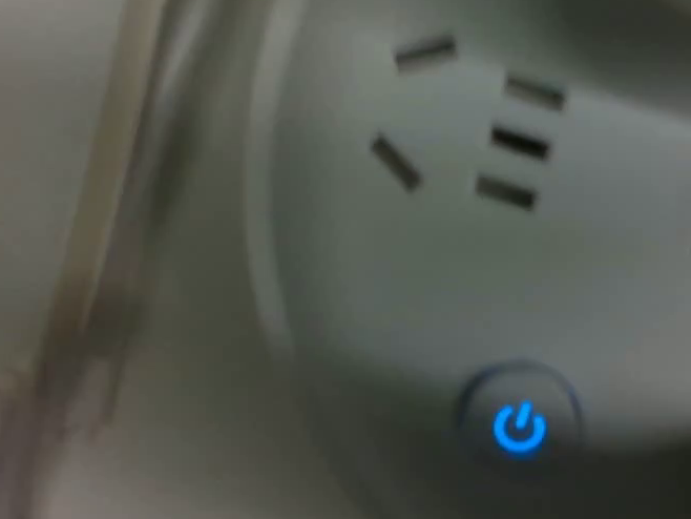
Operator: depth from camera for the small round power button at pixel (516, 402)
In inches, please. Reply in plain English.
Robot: Seen from the camera, the small round power button at pixel (516, 402) lies at a depth of 4.8 in.
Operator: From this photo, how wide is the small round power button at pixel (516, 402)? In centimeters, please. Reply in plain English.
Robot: To grasp the small round power button at pixel (516, 402), the gripper must open about 1.5 cm.
